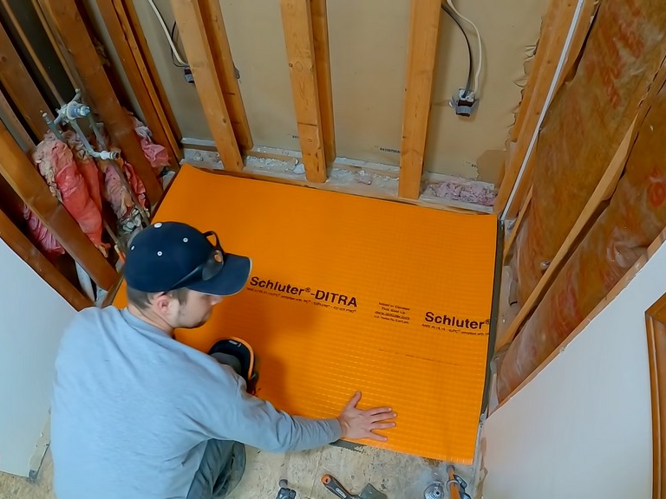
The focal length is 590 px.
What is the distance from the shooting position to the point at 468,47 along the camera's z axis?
1.77 m

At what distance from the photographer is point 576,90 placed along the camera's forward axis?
1.37m

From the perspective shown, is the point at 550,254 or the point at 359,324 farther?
the point at 359,324

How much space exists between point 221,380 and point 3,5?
1.22 metres

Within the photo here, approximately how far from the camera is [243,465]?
1.71 metres

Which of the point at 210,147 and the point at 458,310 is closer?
the point at 458,310

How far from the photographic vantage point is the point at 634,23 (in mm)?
1056

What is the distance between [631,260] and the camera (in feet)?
3.30

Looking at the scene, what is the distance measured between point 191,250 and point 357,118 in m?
1.14

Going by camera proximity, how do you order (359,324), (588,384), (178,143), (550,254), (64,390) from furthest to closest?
(178,143) → (359,324) → (550,254) → (64,390) → (588,384)

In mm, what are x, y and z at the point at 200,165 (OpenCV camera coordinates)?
(-547, -347, 2454)

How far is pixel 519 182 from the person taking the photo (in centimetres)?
197

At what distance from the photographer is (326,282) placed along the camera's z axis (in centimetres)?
207

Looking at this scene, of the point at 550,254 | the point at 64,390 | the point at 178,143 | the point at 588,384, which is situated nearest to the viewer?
the point at 588,384

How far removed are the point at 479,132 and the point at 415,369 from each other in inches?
33.8

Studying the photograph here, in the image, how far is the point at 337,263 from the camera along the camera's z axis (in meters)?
2.11

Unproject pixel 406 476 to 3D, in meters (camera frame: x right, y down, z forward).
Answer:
(0.22, 0.67, 1.74)

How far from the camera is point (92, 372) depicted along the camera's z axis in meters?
1.18

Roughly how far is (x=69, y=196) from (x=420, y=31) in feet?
3.78

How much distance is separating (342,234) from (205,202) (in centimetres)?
55

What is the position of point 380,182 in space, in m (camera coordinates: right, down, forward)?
(0.19, -0.27, 2.35)

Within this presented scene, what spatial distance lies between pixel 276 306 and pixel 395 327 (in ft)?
1.35
